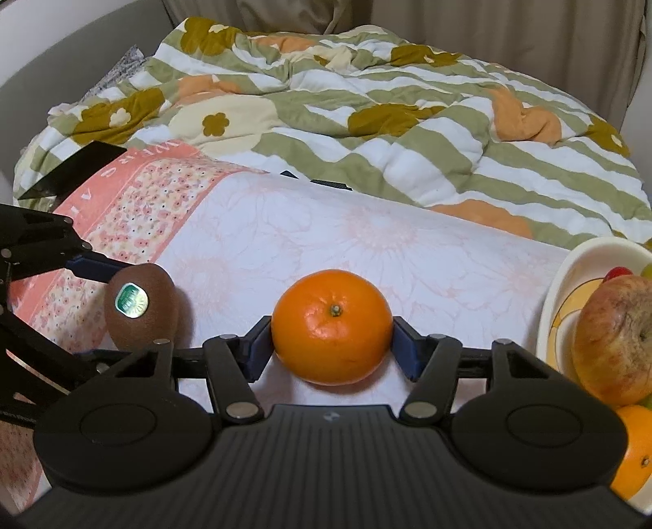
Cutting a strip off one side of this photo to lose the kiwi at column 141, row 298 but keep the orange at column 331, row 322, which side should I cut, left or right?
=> left
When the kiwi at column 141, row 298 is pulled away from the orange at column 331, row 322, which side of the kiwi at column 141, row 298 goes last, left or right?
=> right
